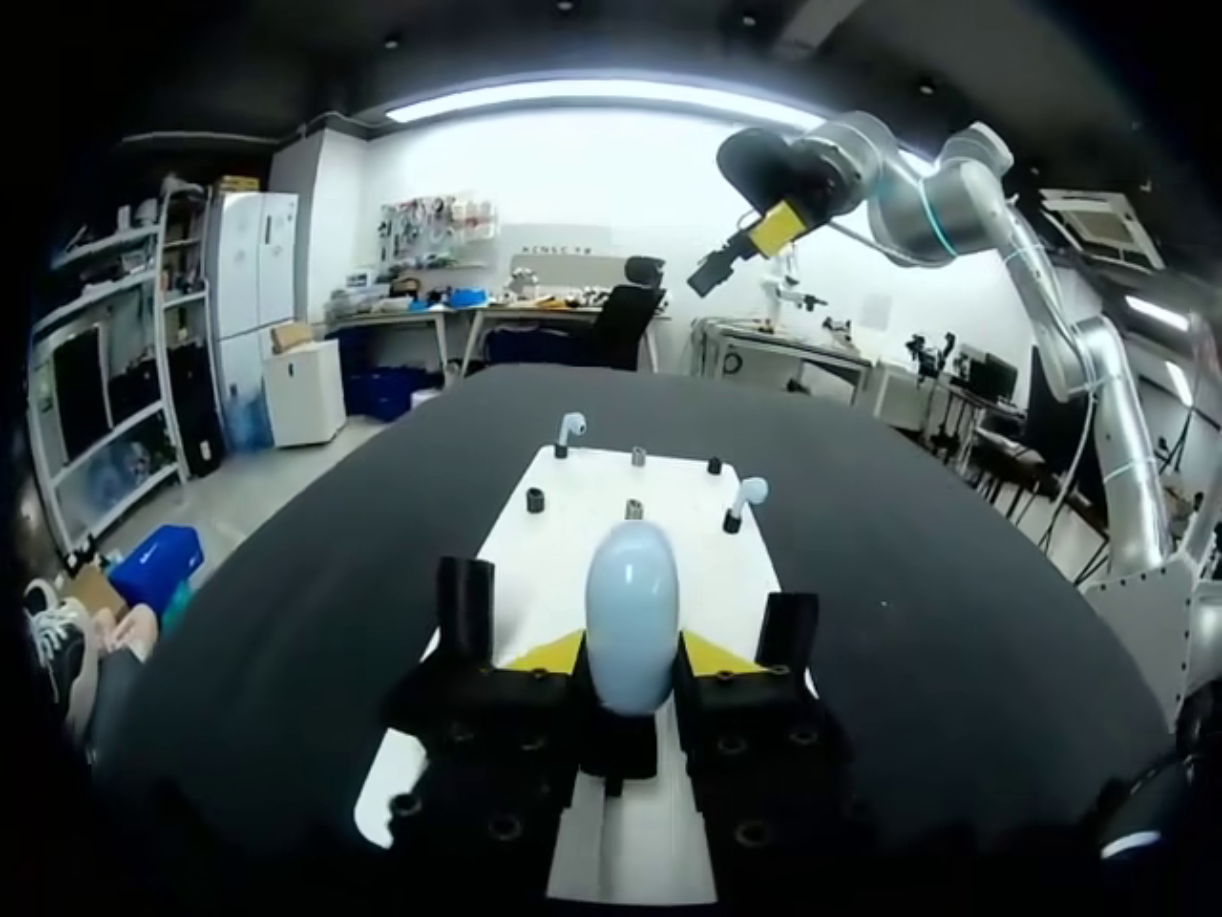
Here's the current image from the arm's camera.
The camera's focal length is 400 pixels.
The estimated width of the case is 23 millimeters.
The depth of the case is 92 millimeters.
